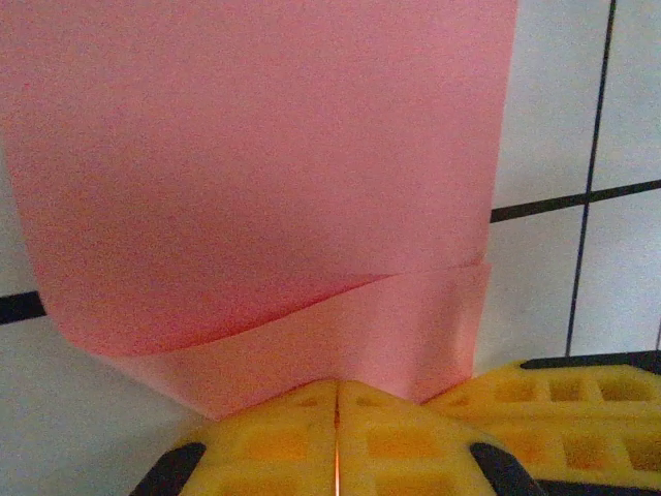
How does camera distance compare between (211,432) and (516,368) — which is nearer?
(211,432)

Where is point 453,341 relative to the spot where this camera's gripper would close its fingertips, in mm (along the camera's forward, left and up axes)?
(22, -34, 8)

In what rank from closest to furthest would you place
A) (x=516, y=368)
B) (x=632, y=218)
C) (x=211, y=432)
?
(x=211, y=432) → (x=516, y=368) → (x=632, y=218)

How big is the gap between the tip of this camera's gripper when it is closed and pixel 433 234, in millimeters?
47

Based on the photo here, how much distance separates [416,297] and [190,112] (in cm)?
6.8

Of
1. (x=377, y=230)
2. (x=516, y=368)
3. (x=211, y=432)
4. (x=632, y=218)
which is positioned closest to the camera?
(x=211, y=432)

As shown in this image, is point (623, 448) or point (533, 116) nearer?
point (623, 448)

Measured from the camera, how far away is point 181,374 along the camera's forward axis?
0.234 feet

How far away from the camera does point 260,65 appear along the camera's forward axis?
70mm

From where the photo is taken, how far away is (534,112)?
117mm

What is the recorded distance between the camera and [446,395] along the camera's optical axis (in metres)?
0.115

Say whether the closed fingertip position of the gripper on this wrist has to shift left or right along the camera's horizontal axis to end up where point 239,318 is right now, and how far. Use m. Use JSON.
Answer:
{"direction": "left", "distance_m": 0.018}

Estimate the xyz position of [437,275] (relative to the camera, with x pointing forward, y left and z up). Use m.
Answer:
(0.106, -0.028, -0.006)

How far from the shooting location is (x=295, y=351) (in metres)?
0.084

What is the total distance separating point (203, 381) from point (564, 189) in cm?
12.6

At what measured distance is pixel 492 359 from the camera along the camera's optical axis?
130mm

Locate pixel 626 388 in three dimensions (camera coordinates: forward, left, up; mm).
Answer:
(100, -73, -34)

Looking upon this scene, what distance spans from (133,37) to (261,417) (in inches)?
2.53

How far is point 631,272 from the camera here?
0.593 feet

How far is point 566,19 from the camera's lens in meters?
0.117

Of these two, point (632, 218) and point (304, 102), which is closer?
point (304, 102)

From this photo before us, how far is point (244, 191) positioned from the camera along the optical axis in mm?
73

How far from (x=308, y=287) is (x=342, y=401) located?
0.91 inches

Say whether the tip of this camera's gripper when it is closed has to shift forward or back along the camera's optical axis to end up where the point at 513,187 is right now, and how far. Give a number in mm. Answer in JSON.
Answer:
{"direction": "forward", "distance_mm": 25}

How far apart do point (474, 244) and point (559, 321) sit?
65 millimetres

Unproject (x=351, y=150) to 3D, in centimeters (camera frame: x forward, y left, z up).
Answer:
(8.4, -0.5, 2.1)

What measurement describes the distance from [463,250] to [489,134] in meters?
0.031
